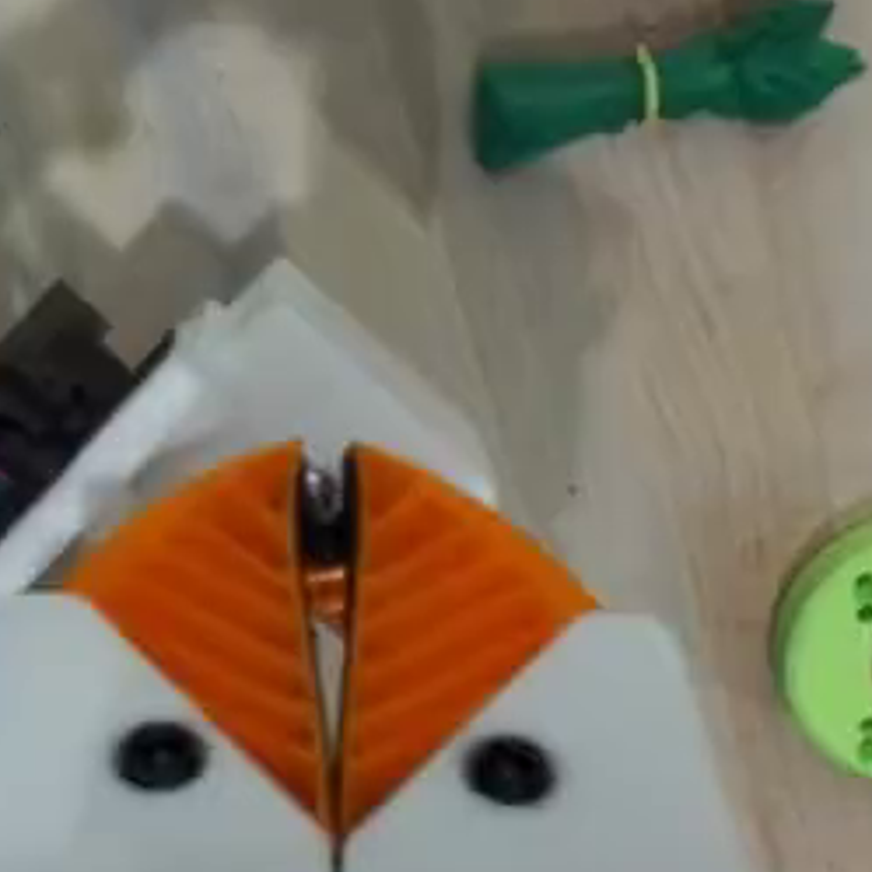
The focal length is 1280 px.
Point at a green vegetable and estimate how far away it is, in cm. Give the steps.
Pixel: (667, 82)
Opposite edges: (469, 125), (846, 44)
Span in the image = √((846 - 469)² + (125 - 44)²) = 386 px
Actual span ≈ 9.8 cm
Depth = focal length · actual span / span in the image = 1280 · 9.8 / 386 = 32.5 cm
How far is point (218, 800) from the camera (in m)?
0.12
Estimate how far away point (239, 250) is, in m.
0.38
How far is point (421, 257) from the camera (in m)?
0.38
